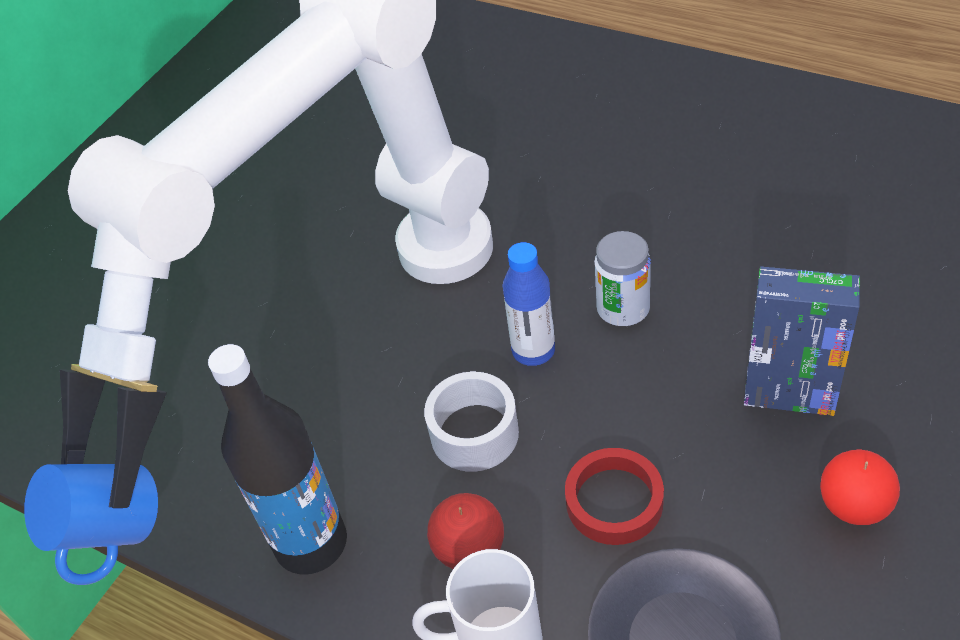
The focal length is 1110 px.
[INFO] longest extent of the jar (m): 0.109
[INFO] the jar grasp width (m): 0.059
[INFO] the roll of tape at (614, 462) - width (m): 0.096
